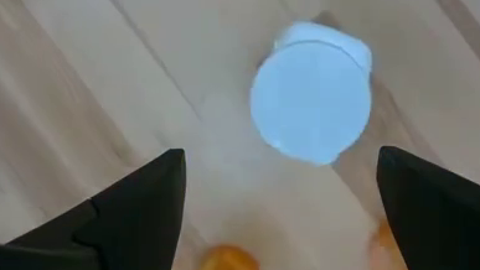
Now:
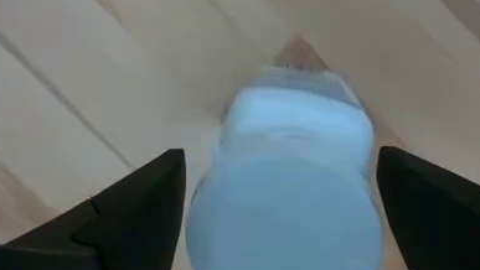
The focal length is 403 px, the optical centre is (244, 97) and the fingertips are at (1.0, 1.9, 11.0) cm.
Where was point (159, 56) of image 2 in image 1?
[221, 15]
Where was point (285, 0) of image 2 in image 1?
out of view
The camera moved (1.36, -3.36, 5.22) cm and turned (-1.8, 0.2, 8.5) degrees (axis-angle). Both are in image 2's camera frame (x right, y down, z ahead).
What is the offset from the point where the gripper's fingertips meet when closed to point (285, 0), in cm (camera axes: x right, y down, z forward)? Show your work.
In image 1: out of view, so can't triangulate
Depth by eye ≈ 14.8 cm
Right of the camera = (x − centre x) × depth / focal length = (285 − 244) × 14.8 / 403 = 1.5 cm
Down from the camera = (y − centre y) × depth / focal length = (0 − 97) × 14.8 / 403 = -3.6 cm
From the fingertips = (right, down, depth) − fingertips = (1.5, -3.6, 14.8) − (1.0, 1.9, 11.0) = (0.5, -5.5, 3.8) cm
Is that point where the fingertips would close? no
